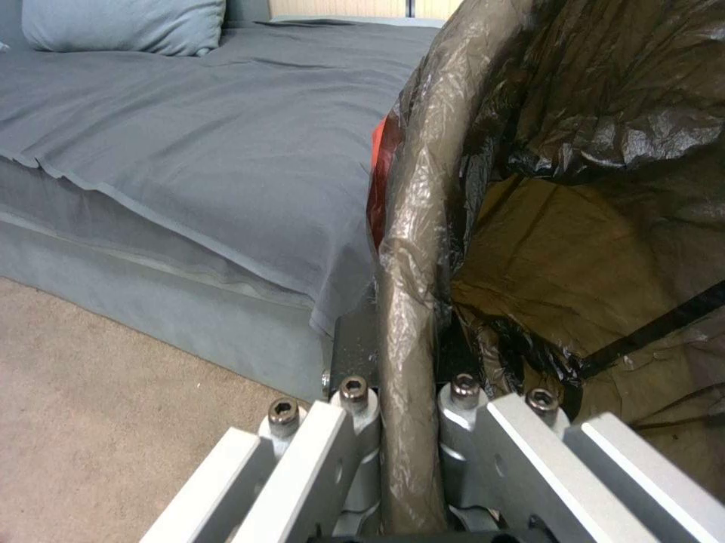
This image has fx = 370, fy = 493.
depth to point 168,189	17.5 inches.
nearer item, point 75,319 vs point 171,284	Point 171,284.
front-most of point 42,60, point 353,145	Point 353,145.
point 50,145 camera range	21.2 inches.
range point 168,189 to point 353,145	9.1 inches.
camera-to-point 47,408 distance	24.3 inches.
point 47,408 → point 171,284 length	11.1 inches.
